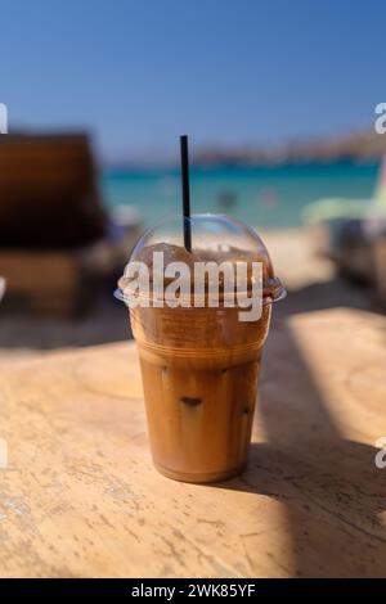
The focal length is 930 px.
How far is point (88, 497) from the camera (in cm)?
52.4
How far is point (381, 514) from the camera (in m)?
0.511
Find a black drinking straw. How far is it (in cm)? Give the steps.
Location: (185, 192)
Edges: (183, 134), (188, 251)
Size in pixels = sqrt((188 - 183)^2 + (251 - 134)^2) = 117 px
Real size ≈ 6.6 cm
Distance from the camera = focal length * real size / size in pixels = 930 * 6.6 / 117 = 52.5 cm
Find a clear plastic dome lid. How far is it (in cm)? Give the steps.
Location: (207, 247)
Edges: (143, 235), (270, 260)
Size in pixels = sqrt((270 - 143)^2 + (260 - 235)^2) = 129 px
Real size ≈ 7.6 cm
Distance from the camera = focal length * real size / size in pixels = 930 * 7.6 / 129 = 54.8 cm
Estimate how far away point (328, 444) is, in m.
0.600
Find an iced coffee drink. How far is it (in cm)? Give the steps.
Location: (202, 357)
Edges: (194, 481), (210, 216)
Size in pixels = sqrt((210 - 194)^2 + (481 - 216)^2) = 265 px
Real size ≈ 15.1 cm
Distance from the camera = focal length * real size / size in pixels = 930 * 15.1 / 265 = 53.0 cm
